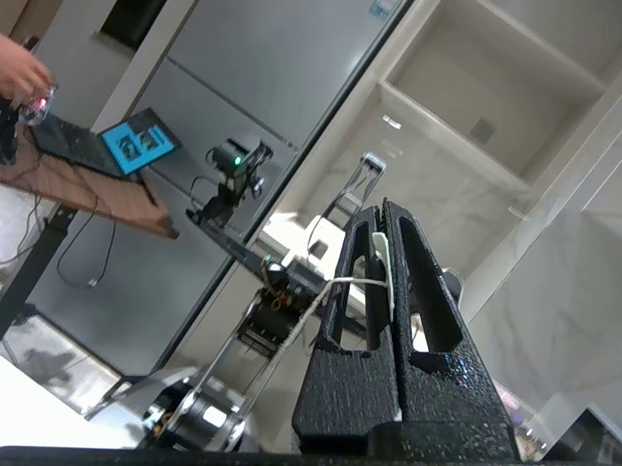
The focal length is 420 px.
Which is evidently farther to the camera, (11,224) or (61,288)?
(11,224)

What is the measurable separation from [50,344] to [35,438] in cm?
153.3

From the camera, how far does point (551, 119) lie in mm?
1806

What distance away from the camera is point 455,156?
188.5cm

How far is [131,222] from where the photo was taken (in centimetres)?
112.9

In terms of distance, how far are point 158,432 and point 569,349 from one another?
53.47 inches

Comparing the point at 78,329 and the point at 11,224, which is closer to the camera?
the point at 78,329

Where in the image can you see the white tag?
(382,255)

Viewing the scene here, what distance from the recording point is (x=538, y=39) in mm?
1567

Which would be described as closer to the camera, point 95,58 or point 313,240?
point 313,240

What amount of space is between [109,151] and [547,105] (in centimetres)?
179.8

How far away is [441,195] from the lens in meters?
1.91

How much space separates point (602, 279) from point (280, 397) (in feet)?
4.04

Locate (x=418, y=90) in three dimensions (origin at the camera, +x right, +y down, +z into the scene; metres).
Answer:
(0.515, -0.676, 1.948)

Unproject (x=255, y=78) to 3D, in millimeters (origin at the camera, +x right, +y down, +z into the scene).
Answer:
(-199, -568, 1567)

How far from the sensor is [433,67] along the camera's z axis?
192.6 cm

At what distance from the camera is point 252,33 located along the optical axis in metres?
1.57

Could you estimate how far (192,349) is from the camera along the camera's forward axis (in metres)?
1.72
